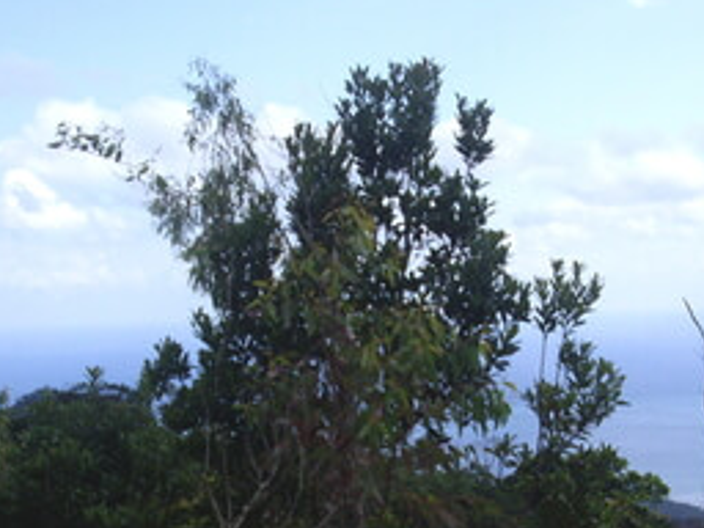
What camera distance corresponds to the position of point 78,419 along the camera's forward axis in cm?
649

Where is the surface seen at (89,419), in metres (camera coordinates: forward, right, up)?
(6.49, -1.08, -0.65)

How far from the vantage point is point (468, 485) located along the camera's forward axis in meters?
6.93

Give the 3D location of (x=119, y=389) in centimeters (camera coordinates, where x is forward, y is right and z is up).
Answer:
(684, -101, -55)

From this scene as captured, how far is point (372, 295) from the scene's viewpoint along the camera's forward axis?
6.57 m

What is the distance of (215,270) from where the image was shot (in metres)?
6.75

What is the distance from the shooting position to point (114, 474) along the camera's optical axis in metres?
6.36

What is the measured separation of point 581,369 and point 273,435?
1536 millimetres

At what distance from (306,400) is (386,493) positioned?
482 mm

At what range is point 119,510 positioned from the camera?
6133 mm

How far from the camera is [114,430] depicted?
6.46m

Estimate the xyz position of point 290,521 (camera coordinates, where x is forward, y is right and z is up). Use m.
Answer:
(6.41, -0.26, -1.06)

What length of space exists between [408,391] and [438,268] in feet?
4.96

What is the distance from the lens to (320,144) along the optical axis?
6951mm

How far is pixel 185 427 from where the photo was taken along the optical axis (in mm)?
6711

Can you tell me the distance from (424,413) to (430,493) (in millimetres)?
465

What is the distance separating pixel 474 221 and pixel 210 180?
3.98 ft

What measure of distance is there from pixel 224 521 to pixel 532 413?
1.67 metres
